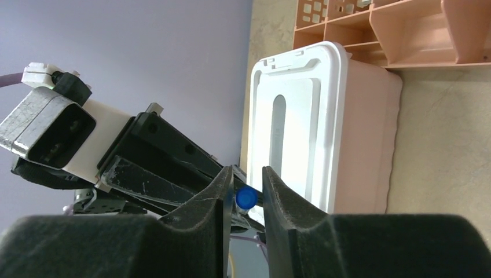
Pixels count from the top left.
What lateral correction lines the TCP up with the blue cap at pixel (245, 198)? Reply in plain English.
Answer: 0.1 cm to the left, more or less.
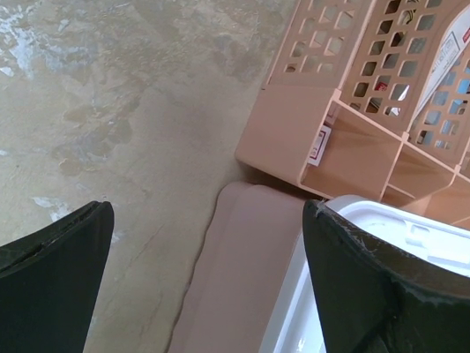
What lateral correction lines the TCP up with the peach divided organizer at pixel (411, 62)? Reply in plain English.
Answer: 16.4 cm to the right, more or less.
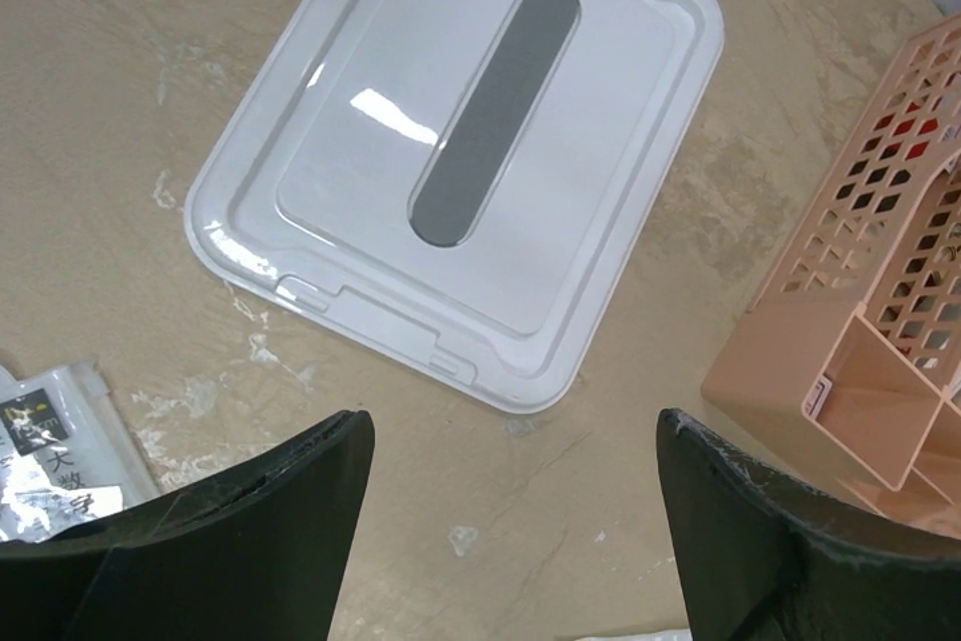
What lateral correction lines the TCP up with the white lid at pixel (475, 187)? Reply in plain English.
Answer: 2.8 cm to the left, more or less.
